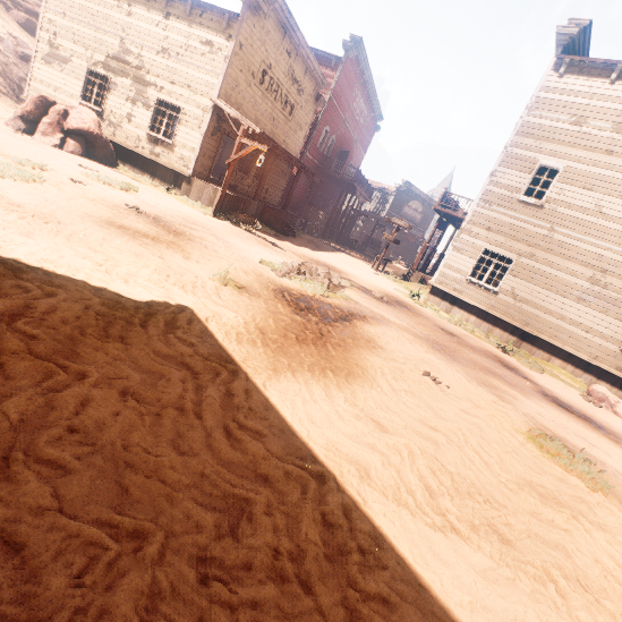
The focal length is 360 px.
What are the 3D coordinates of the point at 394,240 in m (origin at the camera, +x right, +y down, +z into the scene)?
(4.86, -4.11, 21.24)

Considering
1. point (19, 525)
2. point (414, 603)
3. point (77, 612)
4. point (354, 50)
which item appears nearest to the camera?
point (77, 612)

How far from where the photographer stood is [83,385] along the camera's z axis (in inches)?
102

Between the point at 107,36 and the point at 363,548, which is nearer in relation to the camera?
the point at 363,548

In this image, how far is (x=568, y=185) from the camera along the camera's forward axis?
14.6 metres

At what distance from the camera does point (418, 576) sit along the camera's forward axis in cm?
236

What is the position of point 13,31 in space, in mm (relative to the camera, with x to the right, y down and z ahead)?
(-23135, -21707, 27293)

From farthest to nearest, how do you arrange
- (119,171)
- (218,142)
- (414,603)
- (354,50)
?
(354,50) > (218,142) > (119,171) > (414,603)

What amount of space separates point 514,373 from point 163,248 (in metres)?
9.91

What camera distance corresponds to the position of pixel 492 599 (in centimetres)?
244

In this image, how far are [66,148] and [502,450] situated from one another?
16.5 m

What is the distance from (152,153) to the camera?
15.6 m

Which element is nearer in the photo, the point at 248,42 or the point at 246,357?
the point at 246,357

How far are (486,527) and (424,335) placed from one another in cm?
711

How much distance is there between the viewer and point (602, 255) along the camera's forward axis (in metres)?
13.9

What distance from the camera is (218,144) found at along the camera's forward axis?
15.9 metres

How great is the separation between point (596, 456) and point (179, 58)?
60.3ft

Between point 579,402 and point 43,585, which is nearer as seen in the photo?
point 43,585

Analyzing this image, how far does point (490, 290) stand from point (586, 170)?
5653 millimetres

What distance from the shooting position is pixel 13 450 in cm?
194

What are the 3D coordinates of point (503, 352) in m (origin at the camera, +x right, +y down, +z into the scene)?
(6.92, 1.50, 13.27)

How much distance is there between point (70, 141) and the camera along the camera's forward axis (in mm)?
13469

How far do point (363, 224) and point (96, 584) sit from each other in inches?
1790
